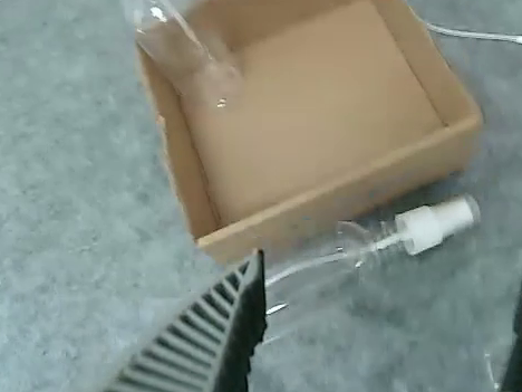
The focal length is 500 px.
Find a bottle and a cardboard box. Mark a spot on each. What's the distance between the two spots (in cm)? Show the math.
Bottle: pixel (197, 64), depth ≈ 31.2 cm
Cardboard box: pixel (354, 114), depth ≈ 32.2 cm
Offset across the image ≈ 10.2 cm
Depth offset = 32.2 - 31.2 = 1.0 cm
Total distance = √(offset across the image² + depth offset²) = √(10.2² + 1.0²) = 10.2 cm
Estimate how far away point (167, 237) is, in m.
0.315
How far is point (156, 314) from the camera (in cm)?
29.7
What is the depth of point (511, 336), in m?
0.260
